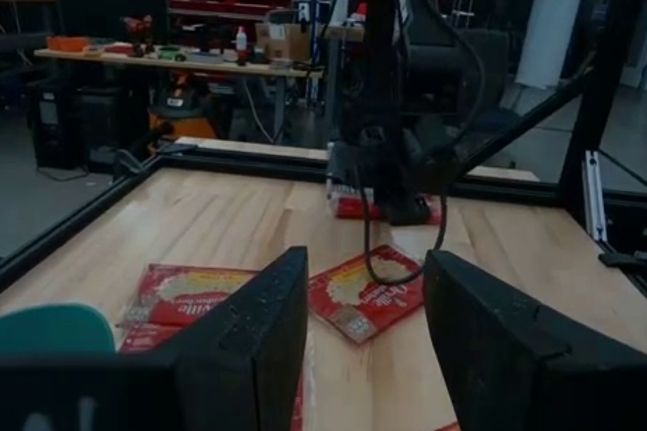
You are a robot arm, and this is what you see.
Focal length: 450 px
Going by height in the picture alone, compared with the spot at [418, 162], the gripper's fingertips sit lower.
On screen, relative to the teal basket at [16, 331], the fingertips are higher.
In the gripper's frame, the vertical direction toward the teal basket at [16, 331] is down.
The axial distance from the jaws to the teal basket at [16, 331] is 5 inches.
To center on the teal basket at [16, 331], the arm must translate left.
